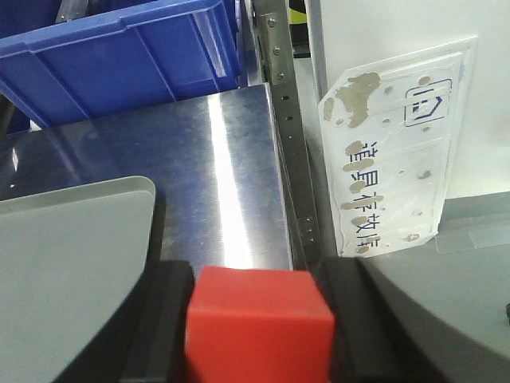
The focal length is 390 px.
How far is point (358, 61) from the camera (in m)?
0.796
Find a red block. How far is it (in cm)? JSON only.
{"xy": [260, 327], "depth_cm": 8.5}
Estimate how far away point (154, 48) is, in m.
0.512
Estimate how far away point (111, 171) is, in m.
0.499
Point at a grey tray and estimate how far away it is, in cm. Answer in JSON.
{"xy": [75, 242], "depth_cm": 42.2}
